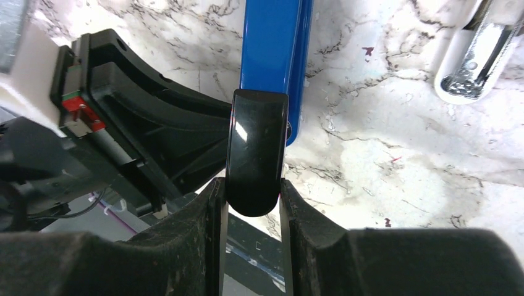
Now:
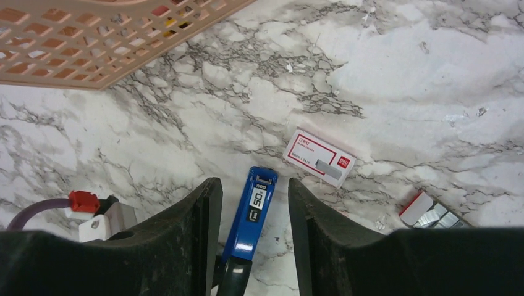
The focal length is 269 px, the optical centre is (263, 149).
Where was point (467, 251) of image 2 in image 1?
on the gripper
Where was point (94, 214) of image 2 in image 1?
moved
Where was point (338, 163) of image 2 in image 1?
out of view
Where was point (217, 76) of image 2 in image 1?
out of view
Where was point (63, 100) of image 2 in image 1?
out of view
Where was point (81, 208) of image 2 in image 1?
moved
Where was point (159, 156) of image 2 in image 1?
out of view
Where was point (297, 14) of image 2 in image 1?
out of view
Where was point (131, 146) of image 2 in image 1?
out of view
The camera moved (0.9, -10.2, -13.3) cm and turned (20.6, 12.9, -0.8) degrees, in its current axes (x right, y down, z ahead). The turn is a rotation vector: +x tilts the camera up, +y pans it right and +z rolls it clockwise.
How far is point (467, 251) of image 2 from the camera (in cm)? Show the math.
Match in image 1: it moves with the camera, so can't triangulate
Depth by eye ≈ 3.2 cm
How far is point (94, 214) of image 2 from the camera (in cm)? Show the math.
Match in image 1: it moved, so can't triangulate
Depth by eye ≈ 20.9 cm
